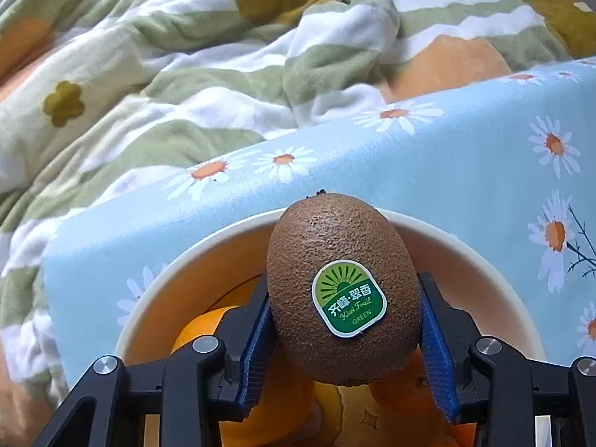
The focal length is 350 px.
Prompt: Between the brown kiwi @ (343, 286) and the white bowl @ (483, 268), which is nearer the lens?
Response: The brown kiwi.

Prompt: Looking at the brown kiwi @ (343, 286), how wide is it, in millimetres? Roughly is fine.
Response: 44 millimeters.

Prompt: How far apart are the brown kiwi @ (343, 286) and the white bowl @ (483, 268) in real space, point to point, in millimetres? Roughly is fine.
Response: 86 millimeters.

